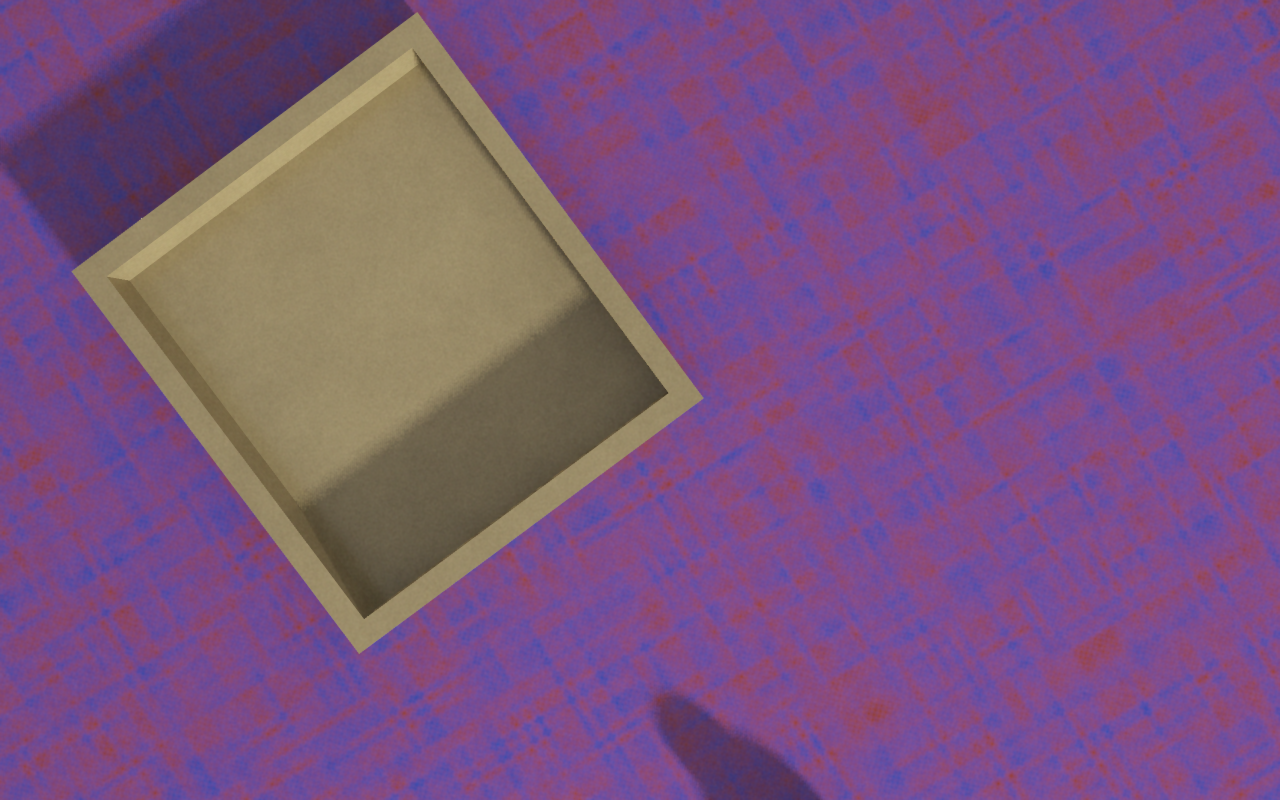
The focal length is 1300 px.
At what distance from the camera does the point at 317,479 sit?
322 mm

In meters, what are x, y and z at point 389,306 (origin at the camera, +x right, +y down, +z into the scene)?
(-0.062, -0.023, 0.321)

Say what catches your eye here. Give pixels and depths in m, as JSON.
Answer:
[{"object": "tray", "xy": [387, 333], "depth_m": 0.321}]

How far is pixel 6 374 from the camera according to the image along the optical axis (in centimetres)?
32.4

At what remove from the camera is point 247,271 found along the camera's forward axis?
1.052 feet

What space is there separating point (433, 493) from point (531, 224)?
7.1 centimetres

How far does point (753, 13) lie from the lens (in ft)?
1.057

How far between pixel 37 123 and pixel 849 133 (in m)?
0.201

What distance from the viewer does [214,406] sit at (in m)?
0.314

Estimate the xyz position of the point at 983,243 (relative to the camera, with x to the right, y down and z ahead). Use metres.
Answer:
(0.085, -0.039, 0.324)

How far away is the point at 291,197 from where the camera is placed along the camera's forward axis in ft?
1.050

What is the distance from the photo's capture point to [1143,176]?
12.73 inches

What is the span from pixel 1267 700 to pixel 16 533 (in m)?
0.315

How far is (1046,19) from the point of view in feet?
1.057

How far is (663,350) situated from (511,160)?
0.187ft
